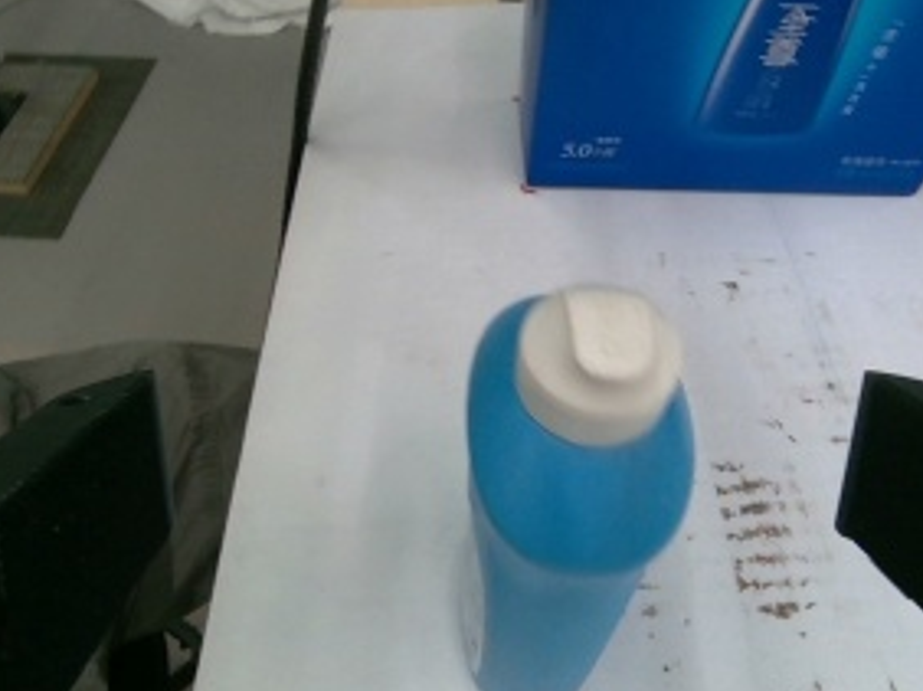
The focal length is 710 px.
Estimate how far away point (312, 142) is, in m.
0.48
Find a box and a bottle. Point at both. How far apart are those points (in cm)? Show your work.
Box: pixel (724, 76), depth ~ 38.0 cm
Bottle: pixel (580, 430), depth ~ 14.3 cm
Gap in the image plane ~ 20.7 cm
Depth gap = 38.0 - 14.3 = 23.7 cm
Distance = sqrt(gap in the image plane**2 + depth gap**2) = sqrt(20.7**2 + 23.7**2) = 31.5 cm
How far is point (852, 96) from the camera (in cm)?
38.8
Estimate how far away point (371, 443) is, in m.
0.34
